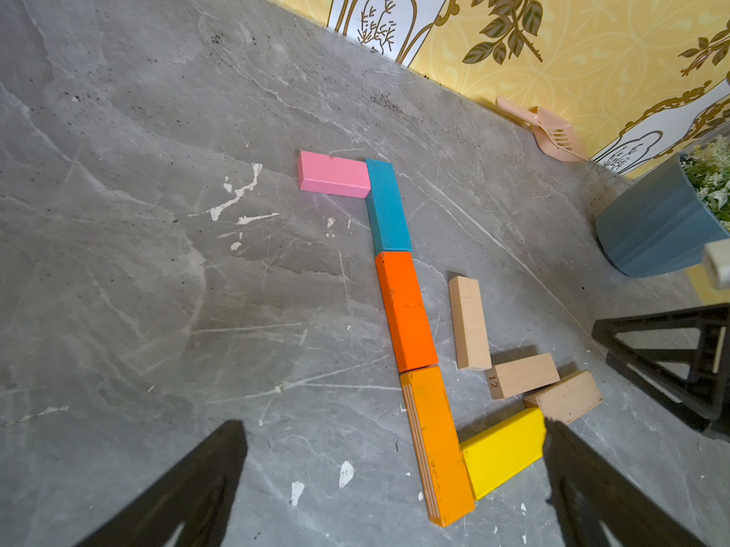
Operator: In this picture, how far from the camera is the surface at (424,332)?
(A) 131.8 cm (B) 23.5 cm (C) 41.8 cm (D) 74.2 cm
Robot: B
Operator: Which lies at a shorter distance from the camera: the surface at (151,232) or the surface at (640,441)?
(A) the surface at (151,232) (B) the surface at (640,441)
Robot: A
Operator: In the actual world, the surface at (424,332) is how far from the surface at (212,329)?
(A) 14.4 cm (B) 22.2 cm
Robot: A
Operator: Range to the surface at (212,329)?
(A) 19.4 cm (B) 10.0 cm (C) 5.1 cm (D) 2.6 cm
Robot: A
